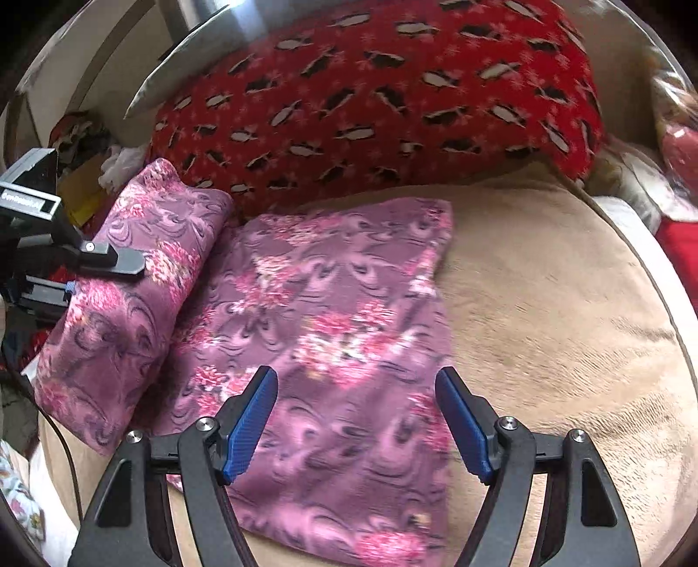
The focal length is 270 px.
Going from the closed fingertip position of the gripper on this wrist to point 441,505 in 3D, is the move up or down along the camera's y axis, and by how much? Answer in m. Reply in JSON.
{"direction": "down", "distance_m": 0.056}

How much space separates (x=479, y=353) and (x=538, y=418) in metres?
0.06

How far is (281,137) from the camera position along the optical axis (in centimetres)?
32.9

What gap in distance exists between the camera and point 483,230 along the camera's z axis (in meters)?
0.21

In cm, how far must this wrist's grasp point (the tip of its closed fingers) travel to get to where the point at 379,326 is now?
3.1

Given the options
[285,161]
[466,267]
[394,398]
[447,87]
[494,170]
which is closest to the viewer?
[394,398]

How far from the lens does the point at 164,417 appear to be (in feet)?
0.46

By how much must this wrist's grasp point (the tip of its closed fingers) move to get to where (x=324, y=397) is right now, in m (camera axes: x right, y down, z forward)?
(-0.015, 0.015, 0.000)

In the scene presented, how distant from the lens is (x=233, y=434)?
7.1 centimetres

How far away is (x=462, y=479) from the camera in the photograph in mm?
104

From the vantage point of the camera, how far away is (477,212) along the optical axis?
0.23 m

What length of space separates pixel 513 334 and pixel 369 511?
128 millimetres

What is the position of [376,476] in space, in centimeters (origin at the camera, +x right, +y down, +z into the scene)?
(1.1, 8.0, 10.0)

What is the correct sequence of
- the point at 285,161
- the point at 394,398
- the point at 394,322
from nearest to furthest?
the point at 394,398 → the point at 394,322 → the point at 285,161

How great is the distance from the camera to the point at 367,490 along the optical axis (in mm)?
97

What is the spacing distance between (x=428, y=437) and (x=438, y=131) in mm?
332

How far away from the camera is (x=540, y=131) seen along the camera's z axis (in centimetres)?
22.9

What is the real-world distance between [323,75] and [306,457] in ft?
1.26

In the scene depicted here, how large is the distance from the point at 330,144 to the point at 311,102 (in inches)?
2.66

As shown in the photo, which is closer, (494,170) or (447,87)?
(447,87)

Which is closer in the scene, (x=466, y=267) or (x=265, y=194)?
(x=466, y=267)

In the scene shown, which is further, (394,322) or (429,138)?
(429,138)

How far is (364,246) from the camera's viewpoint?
0.646ft

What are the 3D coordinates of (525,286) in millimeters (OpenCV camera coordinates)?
(122, -8, 162)

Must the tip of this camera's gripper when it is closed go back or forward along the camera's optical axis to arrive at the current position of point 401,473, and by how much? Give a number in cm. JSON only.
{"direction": "back", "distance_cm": 3.0}

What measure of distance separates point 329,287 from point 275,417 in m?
0.09

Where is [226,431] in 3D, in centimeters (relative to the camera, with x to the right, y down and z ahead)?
(-4.0, 4.3, 7.1)
